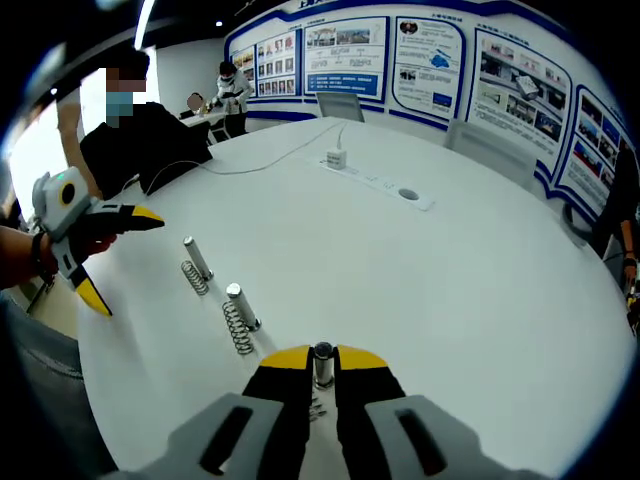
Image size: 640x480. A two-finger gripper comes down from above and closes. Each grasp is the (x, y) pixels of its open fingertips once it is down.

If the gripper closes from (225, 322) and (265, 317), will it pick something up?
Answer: Yes

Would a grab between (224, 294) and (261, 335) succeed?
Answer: Yes

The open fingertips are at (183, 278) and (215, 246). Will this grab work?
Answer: Yes

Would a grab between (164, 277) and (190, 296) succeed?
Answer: No

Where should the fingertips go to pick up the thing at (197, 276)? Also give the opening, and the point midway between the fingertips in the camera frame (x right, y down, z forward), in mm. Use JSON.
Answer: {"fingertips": [[181, 276], [208, 244]], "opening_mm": 51, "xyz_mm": [-139, 14, 198]}

